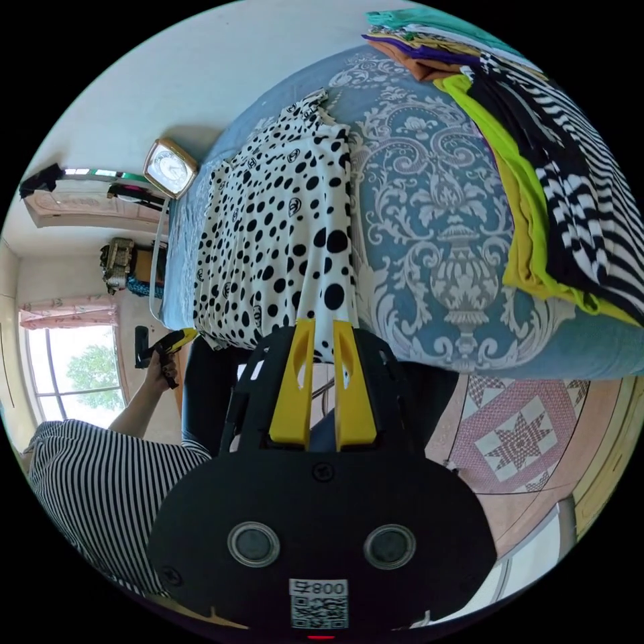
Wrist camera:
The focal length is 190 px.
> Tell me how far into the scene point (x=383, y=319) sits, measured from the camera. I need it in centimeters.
22.2 centimetres
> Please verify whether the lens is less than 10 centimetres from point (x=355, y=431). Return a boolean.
True
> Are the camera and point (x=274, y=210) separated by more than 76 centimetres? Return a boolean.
False
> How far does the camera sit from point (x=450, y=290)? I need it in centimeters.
17.9 centimetres
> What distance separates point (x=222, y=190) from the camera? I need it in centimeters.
50.5 centimetres
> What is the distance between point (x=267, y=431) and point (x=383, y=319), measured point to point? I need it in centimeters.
19.2 centimetres
